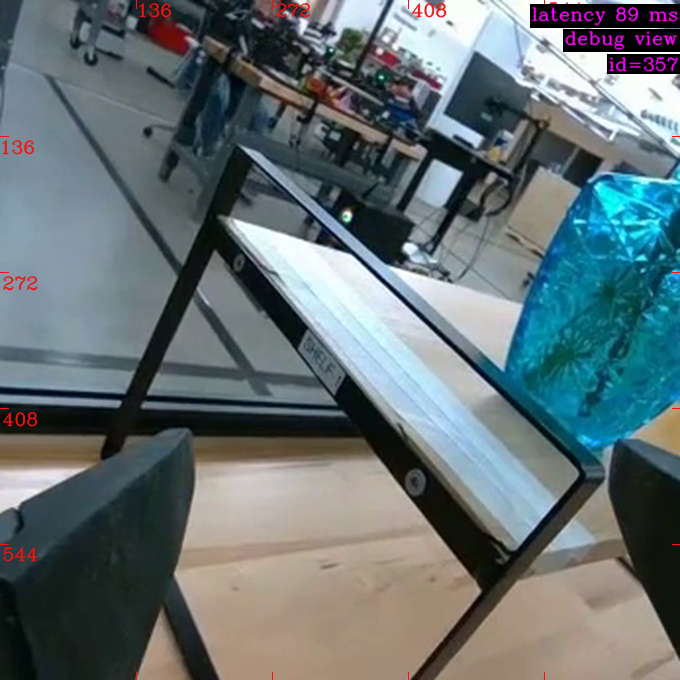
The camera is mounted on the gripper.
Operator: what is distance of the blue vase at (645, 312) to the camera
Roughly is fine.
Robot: approximately 0.22 metres
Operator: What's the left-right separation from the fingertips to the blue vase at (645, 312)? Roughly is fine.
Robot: 0.09 metres to the right
